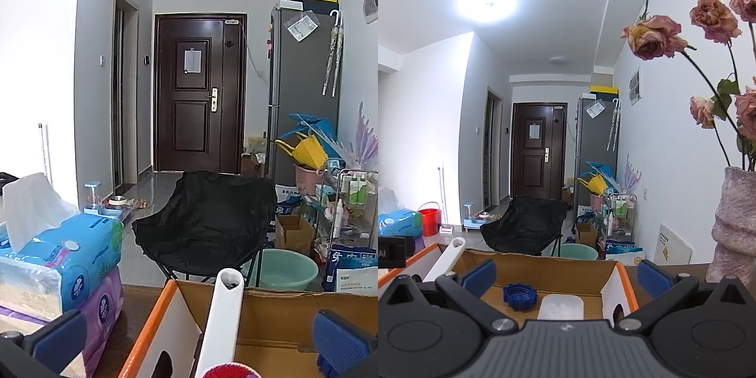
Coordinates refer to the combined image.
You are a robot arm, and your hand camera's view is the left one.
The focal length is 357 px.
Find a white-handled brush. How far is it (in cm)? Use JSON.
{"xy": [224, 327], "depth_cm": 28.1}
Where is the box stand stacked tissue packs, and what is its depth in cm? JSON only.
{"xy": [50, 269], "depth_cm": 26.1}
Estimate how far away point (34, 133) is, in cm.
242.3
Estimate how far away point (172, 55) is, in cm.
415.6
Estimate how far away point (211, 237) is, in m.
1.537
